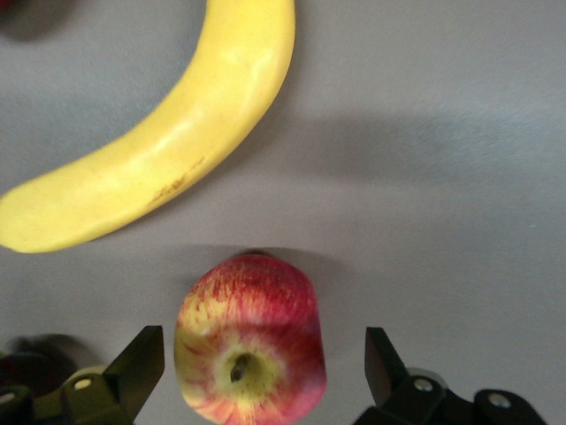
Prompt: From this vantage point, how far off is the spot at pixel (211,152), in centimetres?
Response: 14.2 cm.

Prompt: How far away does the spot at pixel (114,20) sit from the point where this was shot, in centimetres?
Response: 16.1 cm.

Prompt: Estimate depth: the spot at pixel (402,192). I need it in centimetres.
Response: 18.0 cm.

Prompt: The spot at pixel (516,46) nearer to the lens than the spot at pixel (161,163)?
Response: Nope.

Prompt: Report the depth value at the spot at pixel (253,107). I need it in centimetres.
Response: 14.1 cm.

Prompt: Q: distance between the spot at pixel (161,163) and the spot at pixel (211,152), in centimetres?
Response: 2.1 cm.

